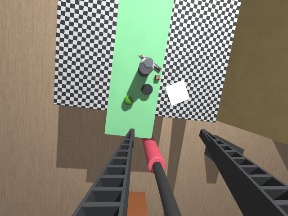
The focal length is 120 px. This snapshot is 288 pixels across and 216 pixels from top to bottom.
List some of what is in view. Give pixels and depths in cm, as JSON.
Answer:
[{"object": "cube", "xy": [157, 77], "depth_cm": 51.6}, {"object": "marker", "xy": [155, 65], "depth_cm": 51.3}, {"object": "ball", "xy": [128, 100], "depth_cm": 49.4}, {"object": "cap", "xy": [146, 89], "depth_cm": 50.8}, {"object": "bottle", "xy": [145, 67], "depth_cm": 37.9}, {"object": "tile", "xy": [177, 92], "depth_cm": 55.2}]

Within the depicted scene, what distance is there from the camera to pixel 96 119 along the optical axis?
1.417 m

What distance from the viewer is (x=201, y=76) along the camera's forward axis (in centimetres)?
55.7

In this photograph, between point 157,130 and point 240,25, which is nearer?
point 240,25

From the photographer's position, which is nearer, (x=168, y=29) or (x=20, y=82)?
(x=168, y=29)

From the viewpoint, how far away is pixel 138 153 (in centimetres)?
153.4

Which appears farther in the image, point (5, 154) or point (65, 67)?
point (5, 154)

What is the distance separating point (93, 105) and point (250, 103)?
722mm

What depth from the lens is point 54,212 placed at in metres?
1.525

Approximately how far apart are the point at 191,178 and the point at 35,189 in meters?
2.050

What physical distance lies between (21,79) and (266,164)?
3.427m

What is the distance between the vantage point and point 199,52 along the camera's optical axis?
0.540 m

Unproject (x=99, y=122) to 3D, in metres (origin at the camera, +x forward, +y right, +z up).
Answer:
(1.425, -0.546, -0.173)

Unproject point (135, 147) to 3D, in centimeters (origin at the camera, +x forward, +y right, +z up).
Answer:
(151.8, -11.4, -51.1)

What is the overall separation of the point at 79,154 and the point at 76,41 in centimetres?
139.1

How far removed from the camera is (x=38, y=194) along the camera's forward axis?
4.820 feet

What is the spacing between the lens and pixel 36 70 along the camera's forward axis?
1.278m

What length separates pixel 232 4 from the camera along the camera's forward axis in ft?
1.726
